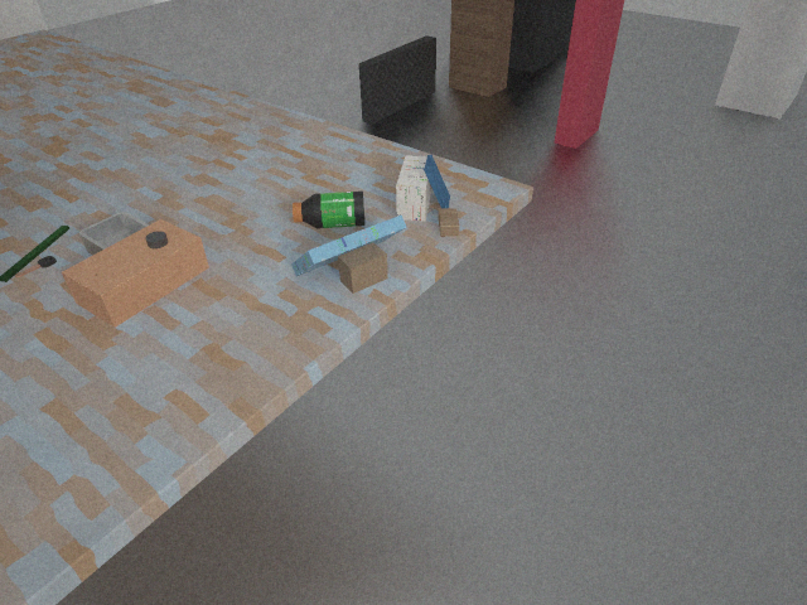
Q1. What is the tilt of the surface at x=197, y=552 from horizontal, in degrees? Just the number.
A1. 0

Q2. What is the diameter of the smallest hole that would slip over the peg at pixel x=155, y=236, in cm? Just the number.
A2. 3

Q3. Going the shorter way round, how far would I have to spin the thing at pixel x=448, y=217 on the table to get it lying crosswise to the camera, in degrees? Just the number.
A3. 89

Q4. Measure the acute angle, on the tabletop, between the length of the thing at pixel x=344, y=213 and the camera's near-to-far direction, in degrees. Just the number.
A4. 86

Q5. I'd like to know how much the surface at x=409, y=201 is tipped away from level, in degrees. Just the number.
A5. 90

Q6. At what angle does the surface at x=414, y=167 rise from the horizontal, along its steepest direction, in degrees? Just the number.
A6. 0

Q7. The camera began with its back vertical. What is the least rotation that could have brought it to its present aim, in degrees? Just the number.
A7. 40

